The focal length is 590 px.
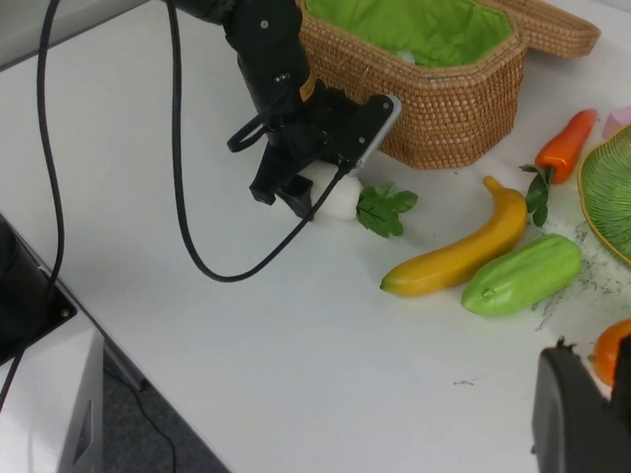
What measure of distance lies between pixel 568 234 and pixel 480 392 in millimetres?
205

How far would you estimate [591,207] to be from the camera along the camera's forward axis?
0.585 metres

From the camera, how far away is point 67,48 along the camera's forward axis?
3.133 ft

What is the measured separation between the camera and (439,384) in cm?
50.1

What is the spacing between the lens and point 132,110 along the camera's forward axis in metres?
0.825

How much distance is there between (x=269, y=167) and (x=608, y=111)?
1.415 feet

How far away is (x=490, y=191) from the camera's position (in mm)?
623

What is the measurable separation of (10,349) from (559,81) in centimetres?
69.7

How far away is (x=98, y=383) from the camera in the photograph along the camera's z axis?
24.10 inches

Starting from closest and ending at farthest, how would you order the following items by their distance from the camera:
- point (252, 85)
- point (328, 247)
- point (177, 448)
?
point (252, 85), point (328, 247), point (177, 448)

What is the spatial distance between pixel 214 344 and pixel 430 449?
0.715ft

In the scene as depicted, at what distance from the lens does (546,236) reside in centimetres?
53.8

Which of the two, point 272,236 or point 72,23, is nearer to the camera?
point 272,236

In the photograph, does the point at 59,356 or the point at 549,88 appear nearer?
the point at 59,356

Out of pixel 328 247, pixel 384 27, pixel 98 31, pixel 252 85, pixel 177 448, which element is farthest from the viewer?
pixel 177 448

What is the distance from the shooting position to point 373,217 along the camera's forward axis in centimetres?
59.6

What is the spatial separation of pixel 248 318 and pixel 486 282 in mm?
225

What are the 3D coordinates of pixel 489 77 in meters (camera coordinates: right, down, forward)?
(0.177, -0.162, 0.599)

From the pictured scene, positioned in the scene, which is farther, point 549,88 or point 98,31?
point 98,31

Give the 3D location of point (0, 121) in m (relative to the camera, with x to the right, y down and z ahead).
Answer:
(-0.424, -0.156, 0.848)

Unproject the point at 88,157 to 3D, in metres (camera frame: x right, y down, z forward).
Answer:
(-0.280, -0.097, 0.769)

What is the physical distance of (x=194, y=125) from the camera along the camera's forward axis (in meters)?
0.788

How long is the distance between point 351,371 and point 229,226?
22.6 cm
